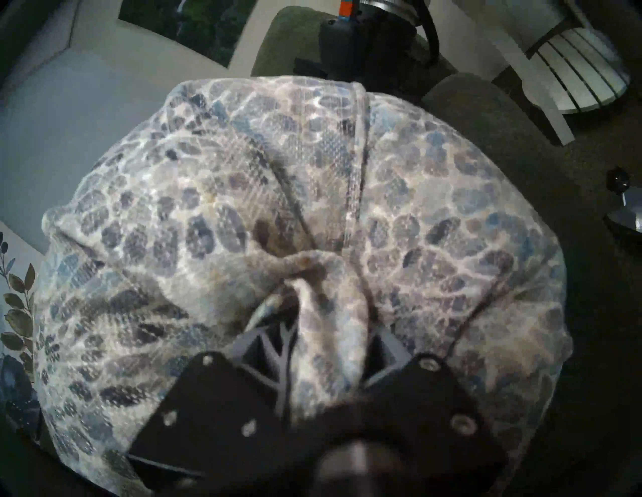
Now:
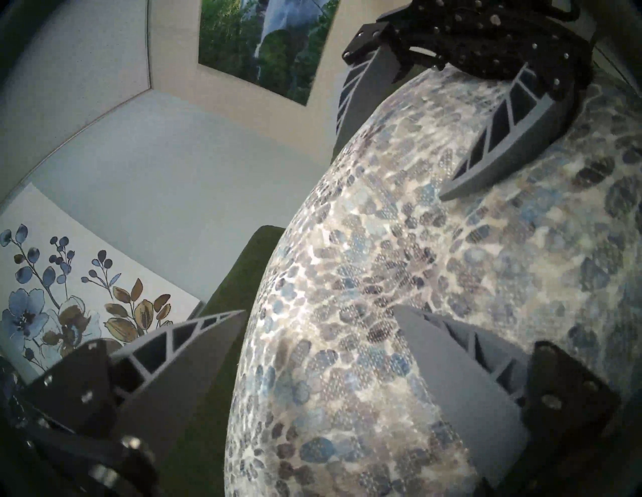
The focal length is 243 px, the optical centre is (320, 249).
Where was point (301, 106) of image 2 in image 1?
[222, 67]
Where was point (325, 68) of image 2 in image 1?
[253, 30]
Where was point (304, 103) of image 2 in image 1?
[226, 65]
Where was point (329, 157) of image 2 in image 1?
hidden
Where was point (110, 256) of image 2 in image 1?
[5, 238]
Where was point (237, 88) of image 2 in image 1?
[154, 44]
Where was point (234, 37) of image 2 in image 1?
out of view
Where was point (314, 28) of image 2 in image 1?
out of view
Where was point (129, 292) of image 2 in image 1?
[22, 279]
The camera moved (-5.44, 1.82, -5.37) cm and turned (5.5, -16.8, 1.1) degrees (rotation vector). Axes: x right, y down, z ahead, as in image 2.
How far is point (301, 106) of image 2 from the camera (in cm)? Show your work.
In image 1: (222, 67)
Lens distortion: too large to triangulate
Estimated depth ≈ 145.2 cm
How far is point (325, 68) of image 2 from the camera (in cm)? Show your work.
In image 1: (253, 30)
Lens distortion: too large to triangulate
Estimated depth ≈ 124.4 cm
